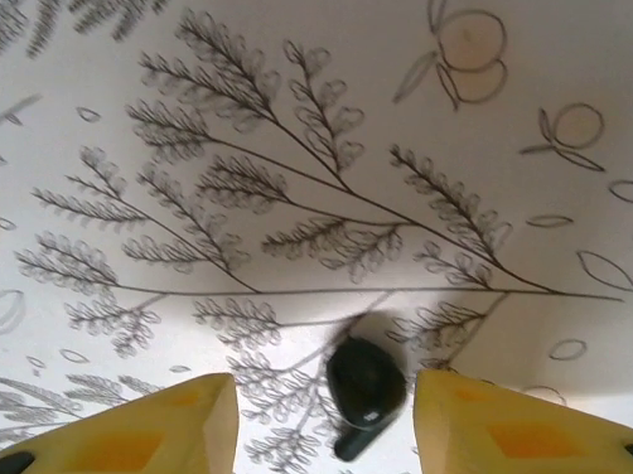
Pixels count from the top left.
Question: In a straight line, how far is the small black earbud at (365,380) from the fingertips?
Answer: approximately 8 millimeters

